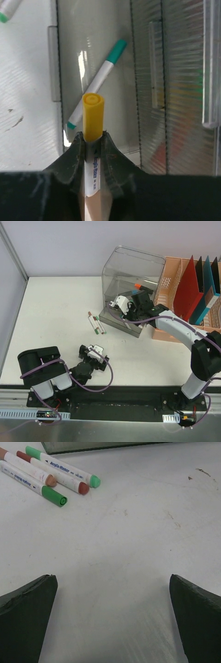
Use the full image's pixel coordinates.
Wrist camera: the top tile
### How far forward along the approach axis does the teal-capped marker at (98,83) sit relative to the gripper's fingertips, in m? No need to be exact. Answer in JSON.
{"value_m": 0.09}

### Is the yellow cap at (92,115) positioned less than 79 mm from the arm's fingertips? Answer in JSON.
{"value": true}

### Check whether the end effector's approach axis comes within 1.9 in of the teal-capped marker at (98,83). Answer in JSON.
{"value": true}

